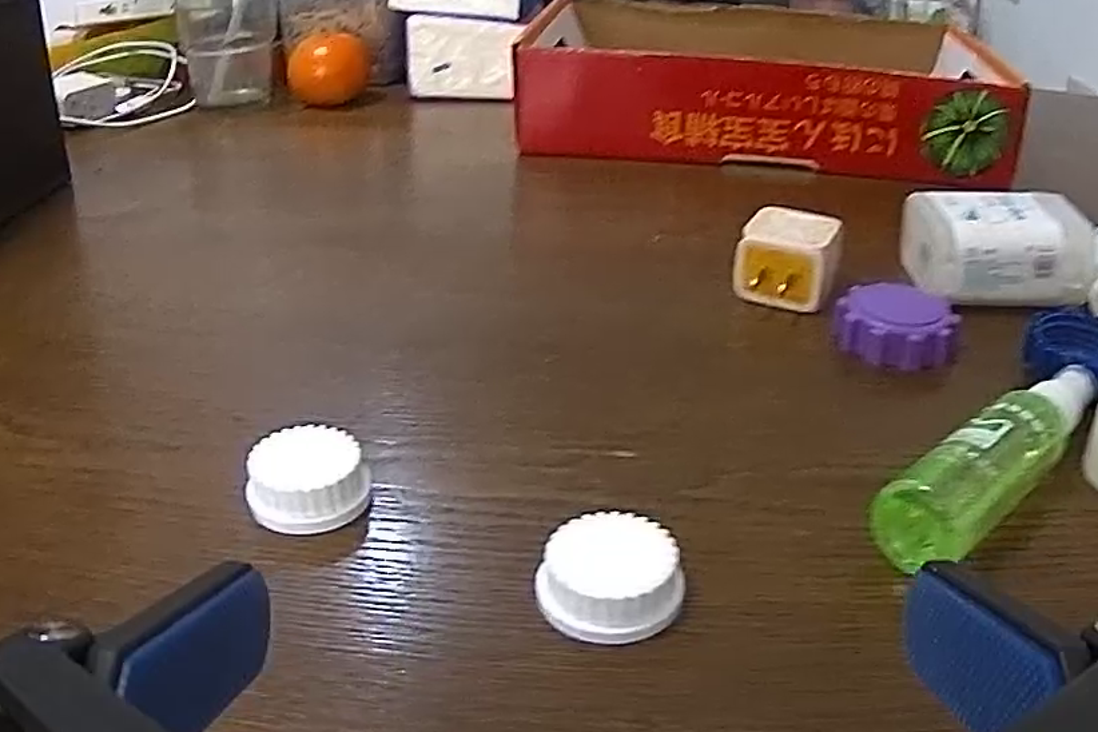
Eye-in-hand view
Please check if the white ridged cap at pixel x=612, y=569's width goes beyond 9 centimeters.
No
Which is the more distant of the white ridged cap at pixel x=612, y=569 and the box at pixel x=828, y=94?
The box sits farther back.
